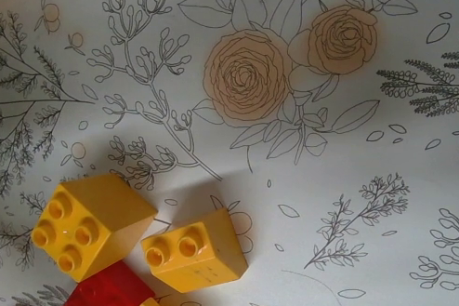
How wide should I open the fingers to get around the orange-yellow lego at (198,255)? A rough figure will do. Tell me briefly.
The orange-yellow lego at (198,255) measures 4cm across.
Find the distance between the smooth boxy yellow brick at (95,218) and the camera. A rough figure will do. Answer in a sentence.
The smooth boxy yellow brick at (95,218) lies at roughly 15cm from the camera.
For the orange-yellow lego at (198,255) and the red lego at (109,297), whose distance to the camera is larger? Answer in a sentence.
Between the red lego at (109,297) and the orange-yellow lego at (198,255), the one that lies farther from the camera is the red lego.
